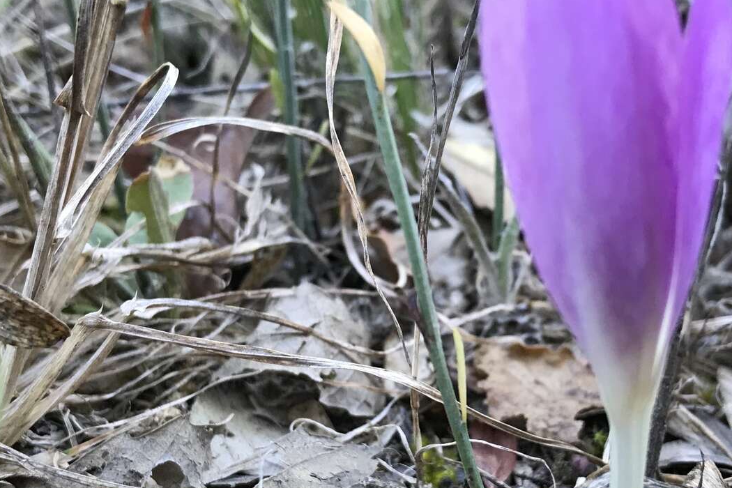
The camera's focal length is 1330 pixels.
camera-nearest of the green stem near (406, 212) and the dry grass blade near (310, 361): green stem
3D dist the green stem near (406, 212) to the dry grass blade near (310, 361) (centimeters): 3.8
